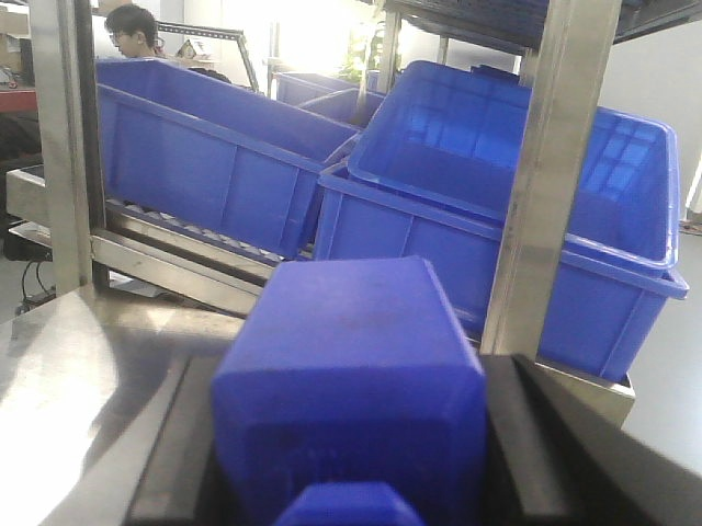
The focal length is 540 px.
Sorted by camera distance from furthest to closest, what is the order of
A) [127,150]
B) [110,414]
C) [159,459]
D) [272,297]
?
[127,150] > [110,414] > [272,297] > [159,459]

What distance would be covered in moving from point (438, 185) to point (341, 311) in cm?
91.9

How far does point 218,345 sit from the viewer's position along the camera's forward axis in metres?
0.673

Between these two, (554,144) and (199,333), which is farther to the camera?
(199,333)

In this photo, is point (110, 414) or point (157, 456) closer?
point (157, 456)

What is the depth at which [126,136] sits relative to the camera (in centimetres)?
83.1

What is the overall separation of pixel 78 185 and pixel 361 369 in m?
0.810

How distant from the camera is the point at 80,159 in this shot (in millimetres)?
770

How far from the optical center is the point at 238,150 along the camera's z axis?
791mm

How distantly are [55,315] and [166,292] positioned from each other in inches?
5.73

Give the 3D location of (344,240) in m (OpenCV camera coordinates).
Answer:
(-0.005, -0.007, 0.757)

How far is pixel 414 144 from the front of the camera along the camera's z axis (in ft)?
3.334

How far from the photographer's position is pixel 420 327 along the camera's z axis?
87 millimetres

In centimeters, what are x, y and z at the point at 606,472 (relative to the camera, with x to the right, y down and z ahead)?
(3.2, 2.9, 6.8)

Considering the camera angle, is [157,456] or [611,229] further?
[611,229]

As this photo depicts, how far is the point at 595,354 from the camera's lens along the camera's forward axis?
28.04 inches

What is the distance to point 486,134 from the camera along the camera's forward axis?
3.220 ft

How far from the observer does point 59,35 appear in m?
0.691

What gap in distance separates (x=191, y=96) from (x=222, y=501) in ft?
3.469

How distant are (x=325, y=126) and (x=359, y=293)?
92.0cm

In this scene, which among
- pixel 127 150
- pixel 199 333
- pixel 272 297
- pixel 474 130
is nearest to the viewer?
pixel 272 297

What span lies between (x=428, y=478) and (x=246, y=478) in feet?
0.087

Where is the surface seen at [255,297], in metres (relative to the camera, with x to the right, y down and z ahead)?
(-0.131, 0.073, 0.758)
